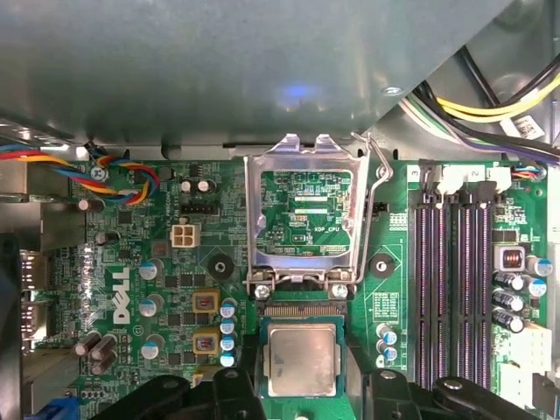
- estimated depth of the thin retaining lever @ (384, 164): 5 inches
- the green motherboard @ (166, 262) z distance from camera: 6 inches
- proximity winner pixel (6, 327) vs pixel (487, 158): pixel (6, 327)
- which farther pixel (226, 306) or pixel (348, 104): pixel (226, 306)
- distance the green motherboard @ (166, 262) to pixel (408, 206): 5 inches
